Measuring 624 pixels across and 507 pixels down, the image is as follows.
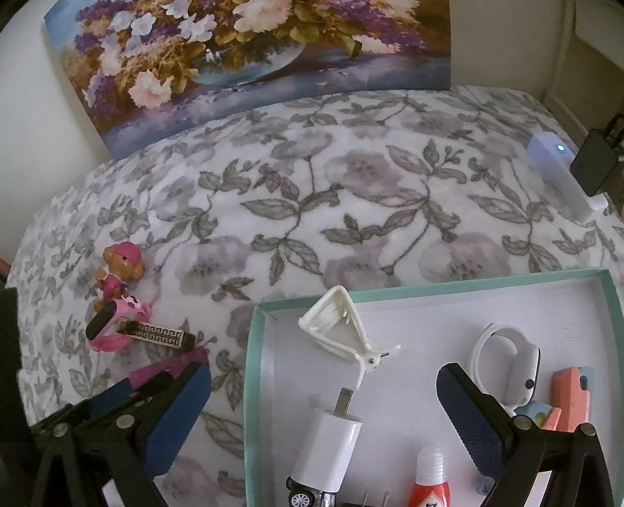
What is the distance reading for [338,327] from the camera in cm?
13.9

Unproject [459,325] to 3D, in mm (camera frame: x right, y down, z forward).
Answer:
(103, 48, 166)

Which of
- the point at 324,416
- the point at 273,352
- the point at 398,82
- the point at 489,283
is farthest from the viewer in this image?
the point at 398,82

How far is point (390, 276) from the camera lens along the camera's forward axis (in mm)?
199

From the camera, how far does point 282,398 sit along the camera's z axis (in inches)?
6.62

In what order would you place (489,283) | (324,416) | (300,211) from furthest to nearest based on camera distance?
(300,211), (489,283), (324,416)

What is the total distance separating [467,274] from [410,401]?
0.105 m

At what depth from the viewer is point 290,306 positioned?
176 mm

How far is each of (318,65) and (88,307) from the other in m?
0.435

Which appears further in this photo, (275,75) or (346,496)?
(275,75)

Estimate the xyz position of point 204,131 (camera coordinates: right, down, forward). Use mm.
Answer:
(-163, -189, 366)

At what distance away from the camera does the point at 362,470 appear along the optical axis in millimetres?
131

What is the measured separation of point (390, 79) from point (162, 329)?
1.338 ft

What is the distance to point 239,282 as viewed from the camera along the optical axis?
0.724ft

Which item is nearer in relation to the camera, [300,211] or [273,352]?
[273,352]

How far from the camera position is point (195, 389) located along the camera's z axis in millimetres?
85

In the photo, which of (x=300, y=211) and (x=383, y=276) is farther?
(x=300, y=211)

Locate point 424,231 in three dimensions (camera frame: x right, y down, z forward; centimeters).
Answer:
(9.3, -2.0, 21.2)

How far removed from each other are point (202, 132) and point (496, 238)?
1.328ft

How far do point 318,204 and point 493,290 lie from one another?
163 millimetres

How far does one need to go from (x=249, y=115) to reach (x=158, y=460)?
0.406 metres

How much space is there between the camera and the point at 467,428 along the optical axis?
67 mm

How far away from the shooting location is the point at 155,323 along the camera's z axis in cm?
21.9
